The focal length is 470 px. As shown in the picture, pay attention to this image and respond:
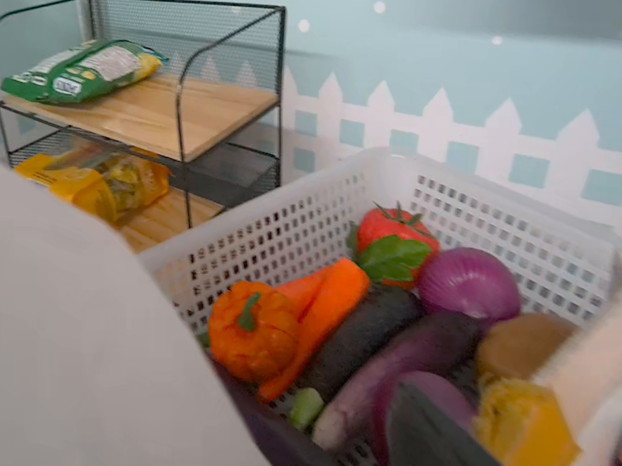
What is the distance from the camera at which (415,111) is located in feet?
1.854

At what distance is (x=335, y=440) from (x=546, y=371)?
0.217 metres

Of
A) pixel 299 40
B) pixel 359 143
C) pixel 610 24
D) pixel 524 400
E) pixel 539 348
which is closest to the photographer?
pixel 524 400

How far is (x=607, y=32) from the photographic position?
1.540ft

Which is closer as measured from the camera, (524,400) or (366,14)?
(524,400)

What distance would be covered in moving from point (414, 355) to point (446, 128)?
258mm

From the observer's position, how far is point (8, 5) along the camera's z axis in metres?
0.532

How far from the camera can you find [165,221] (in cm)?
56.2

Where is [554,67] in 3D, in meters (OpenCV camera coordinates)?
(0.217, -0.148, 0.496)

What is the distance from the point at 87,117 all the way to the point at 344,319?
297 millimetres

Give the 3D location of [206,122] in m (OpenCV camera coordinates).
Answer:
(-0.097, -0.097, 0.426)

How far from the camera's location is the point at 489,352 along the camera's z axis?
41.6cm

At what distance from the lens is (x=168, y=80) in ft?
1.686

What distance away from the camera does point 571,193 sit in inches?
21.66

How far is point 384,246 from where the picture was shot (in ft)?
1.519

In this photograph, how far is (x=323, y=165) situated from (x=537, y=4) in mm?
279

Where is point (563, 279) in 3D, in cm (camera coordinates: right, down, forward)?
(19.2, 2.8, 45.9)

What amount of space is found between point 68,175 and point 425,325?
1.266 feet

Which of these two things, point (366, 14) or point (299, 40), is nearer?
point (366, 14)

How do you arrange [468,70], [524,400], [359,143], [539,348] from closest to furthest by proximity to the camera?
[524,400] → [539,348] → [468,70] → [359,143]

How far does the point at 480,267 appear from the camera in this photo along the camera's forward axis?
1.482 feet

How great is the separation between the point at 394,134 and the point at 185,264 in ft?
1.016

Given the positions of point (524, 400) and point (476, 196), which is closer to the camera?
point (524, 400)
